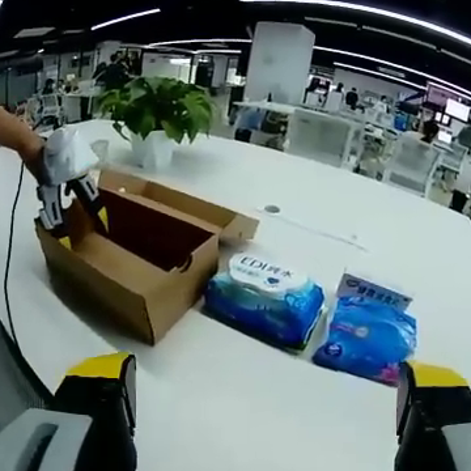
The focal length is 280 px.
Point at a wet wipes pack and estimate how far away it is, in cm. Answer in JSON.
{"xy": [266, 295], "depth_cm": 33.0}
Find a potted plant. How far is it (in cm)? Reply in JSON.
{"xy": [157, 113], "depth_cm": 70.7}
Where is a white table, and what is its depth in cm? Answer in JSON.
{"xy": [267, 419], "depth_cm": 24.9}
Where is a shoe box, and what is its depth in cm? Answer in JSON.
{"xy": [143, 250], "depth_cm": 45.6}
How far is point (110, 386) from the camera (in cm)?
7.2
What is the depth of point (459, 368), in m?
0.318
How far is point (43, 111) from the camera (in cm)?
367.4
